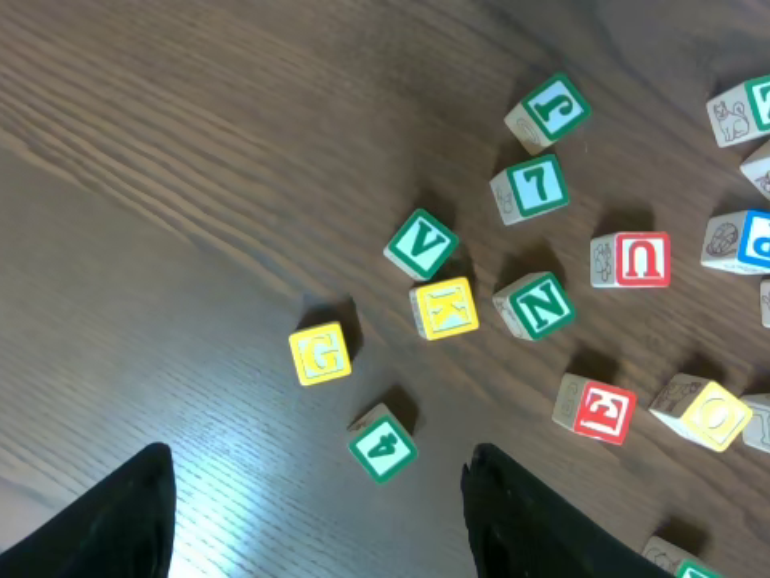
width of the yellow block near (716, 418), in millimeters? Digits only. 31
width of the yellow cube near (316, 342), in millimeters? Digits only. 30
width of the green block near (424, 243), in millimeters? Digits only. 30
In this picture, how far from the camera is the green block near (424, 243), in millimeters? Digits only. 294
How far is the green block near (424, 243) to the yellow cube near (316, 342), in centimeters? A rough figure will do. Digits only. 8
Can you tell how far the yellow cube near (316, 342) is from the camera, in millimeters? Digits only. 295
